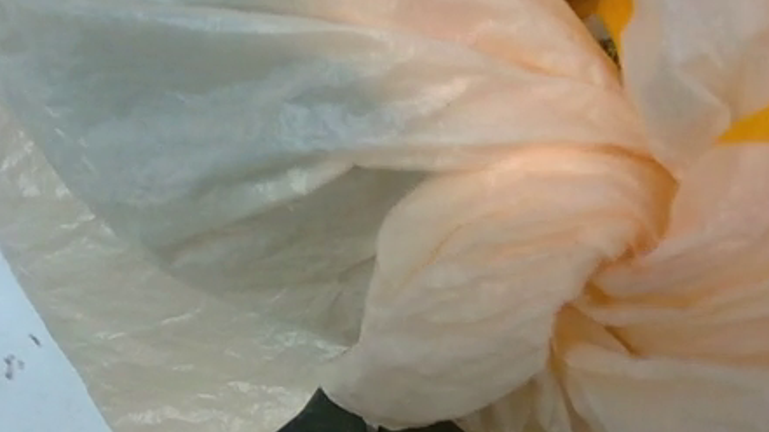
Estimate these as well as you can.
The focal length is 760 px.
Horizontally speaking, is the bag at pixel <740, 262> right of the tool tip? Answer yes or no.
Yes
